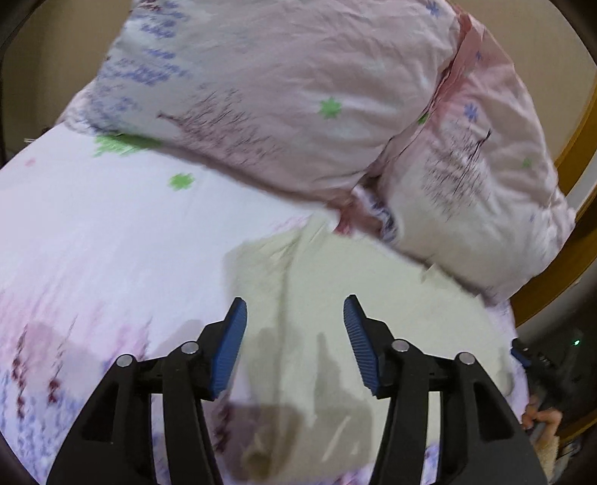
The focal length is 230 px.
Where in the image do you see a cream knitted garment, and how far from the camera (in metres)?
(401, 298), 0.261 metres

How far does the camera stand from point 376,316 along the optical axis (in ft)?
0.721

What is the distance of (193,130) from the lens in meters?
0.208

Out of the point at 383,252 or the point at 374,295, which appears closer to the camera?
the point at 374,295

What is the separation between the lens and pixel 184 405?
48 millimetres

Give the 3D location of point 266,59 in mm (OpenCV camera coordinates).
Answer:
(-30, -170, 166)

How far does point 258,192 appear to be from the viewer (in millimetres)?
259

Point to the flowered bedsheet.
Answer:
[88,243]

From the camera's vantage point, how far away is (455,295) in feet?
1.096

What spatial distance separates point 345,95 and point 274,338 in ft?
0.751

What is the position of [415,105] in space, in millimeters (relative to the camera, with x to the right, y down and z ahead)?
(145, -168, 225)

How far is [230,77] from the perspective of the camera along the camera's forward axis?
174 millimetres

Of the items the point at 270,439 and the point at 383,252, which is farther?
the point at 383,252

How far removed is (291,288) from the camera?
0.192 m

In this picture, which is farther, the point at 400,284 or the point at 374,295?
the point at 400,284

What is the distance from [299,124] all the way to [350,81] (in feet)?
0.234

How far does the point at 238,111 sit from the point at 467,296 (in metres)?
0.483

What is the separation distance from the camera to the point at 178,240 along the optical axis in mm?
174

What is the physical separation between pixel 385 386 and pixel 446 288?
1.152 ft
